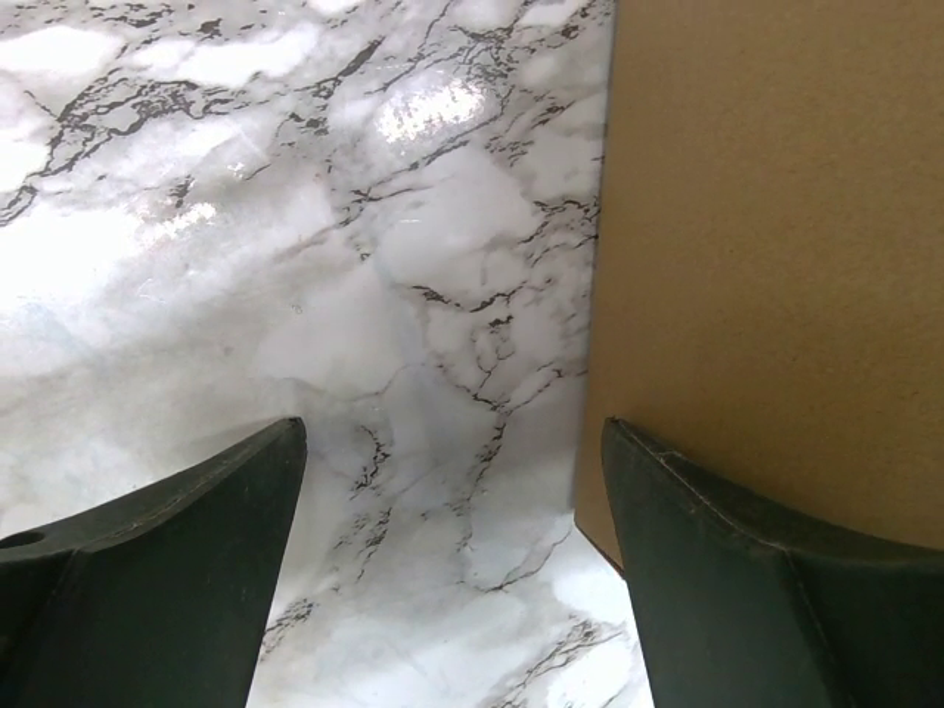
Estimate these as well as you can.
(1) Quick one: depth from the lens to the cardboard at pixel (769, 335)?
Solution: 10.1 cm
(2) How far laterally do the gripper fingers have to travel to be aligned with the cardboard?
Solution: right: 5.8 cm
